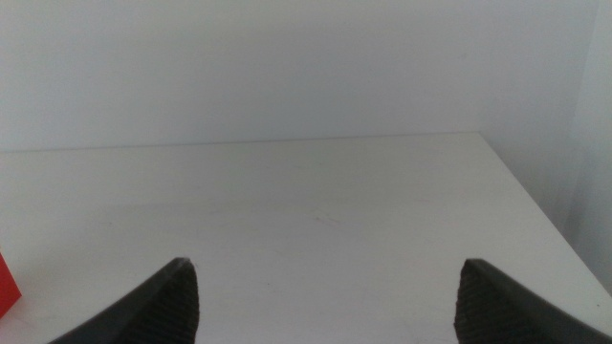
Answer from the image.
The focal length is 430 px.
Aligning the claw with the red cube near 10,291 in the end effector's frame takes 25.5 cm to the left and 14.9 cm down.
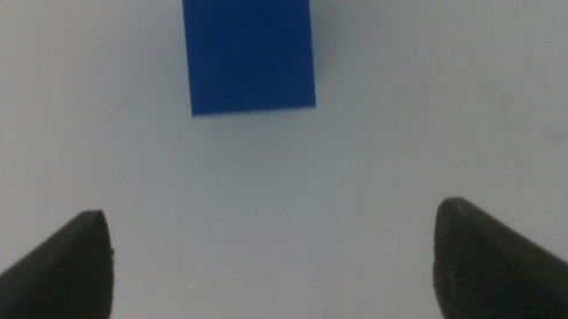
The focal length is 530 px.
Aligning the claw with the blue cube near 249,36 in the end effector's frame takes 0.8 cm to the left and 2.4 cm up.
